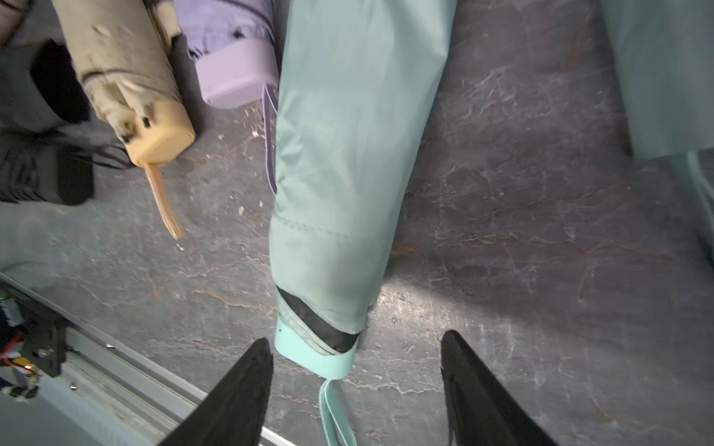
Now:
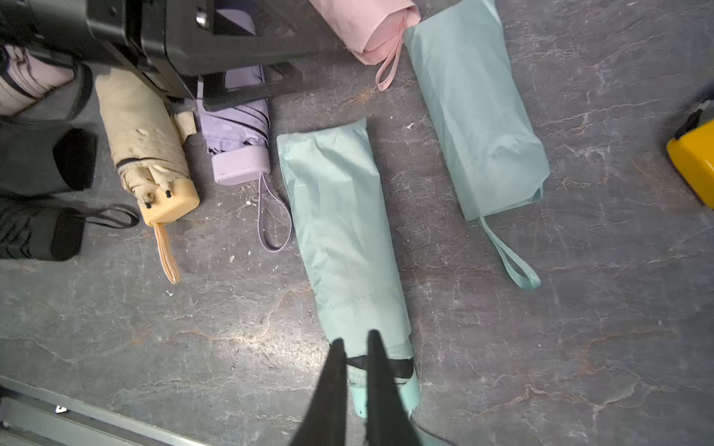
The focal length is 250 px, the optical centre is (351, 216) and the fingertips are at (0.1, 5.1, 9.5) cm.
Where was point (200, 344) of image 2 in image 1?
[216, 308]
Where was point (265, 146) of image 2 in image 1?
[269, 40]
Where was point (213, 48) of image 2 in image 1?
out of view
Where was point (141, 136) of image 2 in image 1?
[101, 38]
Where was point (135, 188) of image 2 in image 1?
[108, 116]
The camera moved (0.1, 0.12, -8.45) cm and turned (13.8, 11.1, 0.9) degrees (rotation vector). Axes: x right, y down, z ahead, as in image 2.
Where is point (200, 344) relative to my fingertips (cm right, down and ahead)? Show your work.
Match in image 1: (216, 308)
Lens distortion: small
Corrected for the turn = (216, 308) rotated by (-13.8, -11.1, -0.9) degrees = (120, 410)
Shift in x = 120 - 200 = -80 px
Pixels from centre = 120 - 351 = -231 px
Depth = (focal length · move right - pixels from centre · move ahead) / shift = (250 · 0.1 - (-231) · (-8.45)) / (-80) = (25 - 1951.95) / (-80) = -1926.95 / (-80) = 24.1 cm
Right of the camera ≈ -14.6 cm
Down from the camera ≈ 11.5 cm
Offset = (right, down, depth) - fingertips = (-14.6, 11.5, 24.1) - (0.1, 5.1, 9.5) = (-14.7, 6.4, 14.6) cm
Between the fingers? no
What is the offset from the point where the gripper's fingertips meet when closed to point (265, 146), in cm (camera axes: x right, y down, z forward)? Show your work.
Match in image 1: (269, 40)
Lens distortion: small
Corrected for the turn = (269, 40) rotated by (-13.8, -11.1, -0.9) degrees = (224, 110)
Shift in x = 224 - 265 = -41 px
Pixels from centre = 224 - 351 = -127 px
Depth = (focal length · move right - pixels from centre · move ahead) / shift = (250 · 0.1 - (-127) · (-8.45)) / (-41) = (25 - 1073.15) / (-41) = -1048.15 / (-41) = 25.6 cm
Right of the camera ≈ -8.8 cm
Down from the camera ≈ -6.7 cm
Offset = (right, down, depth) - fingertips = (-8.8, -6.7, 25.6) - (0.1, 5.1, 9.5) = (-8.9, -11.8, 16.1) cm
Between the fingers? no
